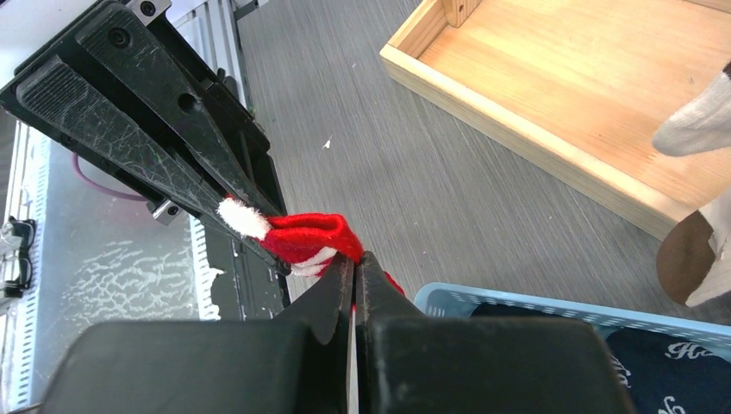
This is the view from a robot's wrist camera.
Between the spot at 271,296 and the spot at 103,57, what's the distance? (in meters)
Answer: 0.360
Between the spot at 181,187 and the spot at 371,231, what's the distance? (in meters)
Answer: 0.295
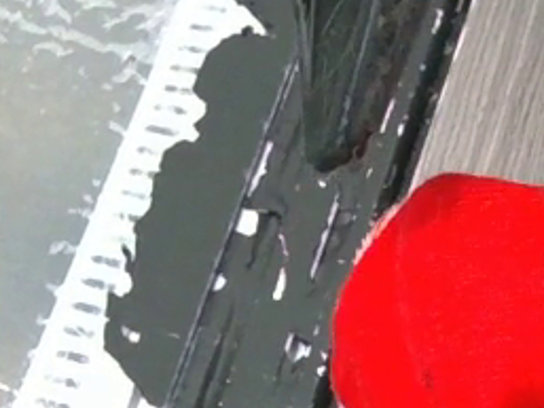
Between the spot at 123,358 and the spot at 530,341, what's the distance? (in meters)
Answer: 0.304
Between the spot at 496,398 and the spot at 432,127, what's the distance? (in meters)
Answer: 0.301
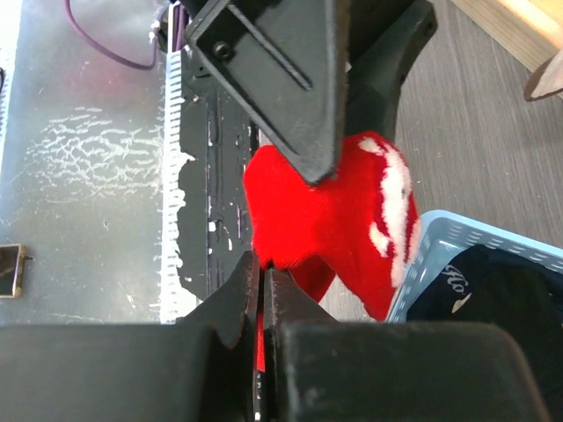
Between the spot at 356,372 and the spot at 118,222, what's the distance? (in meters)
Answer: 0.532
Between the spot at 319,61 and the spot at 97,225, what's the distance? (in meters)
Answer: 0.478
